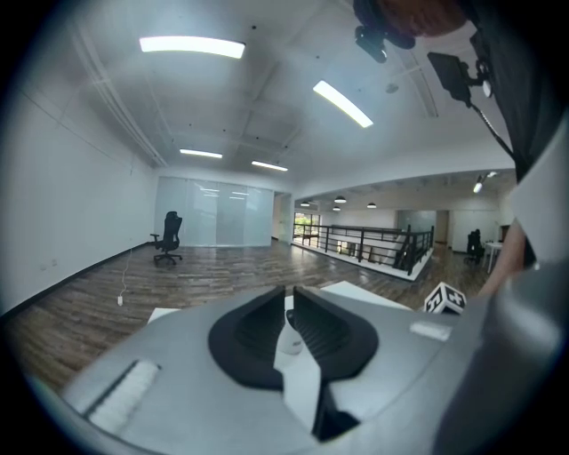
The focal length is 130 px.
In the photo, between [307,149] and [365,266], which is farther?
[307,149]

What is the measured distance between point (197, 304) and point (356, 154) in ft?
14.871

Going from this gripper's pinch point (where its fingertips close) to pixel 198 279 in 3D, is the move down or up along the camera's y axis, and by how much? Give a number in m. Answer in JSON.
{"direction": "down", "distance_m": 0.869}

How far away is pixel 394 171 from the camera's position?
233.5 centimetres

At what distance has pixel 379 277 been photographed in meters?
2.365

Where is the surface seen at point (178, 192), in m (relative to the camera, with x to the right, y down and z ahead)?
(-3.557, -1.060, 3.747)

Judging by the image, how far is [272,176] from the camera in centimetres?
533.0

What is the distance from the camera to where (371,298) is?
1.632ft

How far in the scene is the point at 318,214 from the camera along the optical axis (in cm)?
592.4

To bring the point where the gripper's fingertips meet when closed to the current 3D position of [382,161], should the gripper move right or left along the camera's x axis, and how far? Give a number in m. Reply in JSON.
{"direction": "right", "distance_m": 2.252}

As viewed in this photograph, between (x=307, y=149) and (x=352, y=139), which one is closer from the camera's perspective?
(x=352, y=139)

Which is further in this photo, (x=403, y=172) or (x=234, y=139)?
(x=234, y=139)

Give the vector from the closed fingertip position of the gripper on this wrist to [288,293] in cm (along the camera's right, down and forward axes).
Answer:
(4.2, 96.9, 173.5)

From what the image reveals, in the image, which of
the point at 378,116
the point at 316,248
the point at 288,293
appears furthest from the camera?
the point at 316,248

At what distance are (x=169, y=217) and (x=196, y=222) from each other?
1.896m

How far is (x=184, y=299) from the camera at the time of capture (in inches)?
52.26

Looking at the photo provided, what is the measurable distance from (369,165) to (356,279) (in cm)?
268.6

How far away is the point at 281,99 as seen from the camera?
89.66 inches

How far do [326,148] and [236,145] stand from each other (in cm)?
296.7

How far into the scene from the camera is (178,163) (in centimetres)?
368.2

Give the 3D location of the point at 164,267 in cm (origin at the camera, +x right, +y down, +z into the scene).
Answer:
(-236.0, 84.6, 206.6)

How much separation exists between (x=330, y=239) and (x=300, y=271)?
232.8cm

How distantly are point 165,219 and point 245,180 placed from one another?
3.189 m

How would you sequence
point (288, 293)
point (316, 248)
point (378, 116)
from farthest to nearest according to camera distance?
point (316, 248), point (378, 116), point (288, 293)

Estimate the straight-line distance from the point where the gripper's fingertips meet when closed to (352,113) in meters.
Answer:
2.435

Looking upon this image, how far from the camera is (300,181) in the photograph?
216.63 inches

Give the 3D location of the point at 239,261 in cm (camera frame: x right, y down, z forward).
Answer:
(-110.8, 91.8, 312.7)
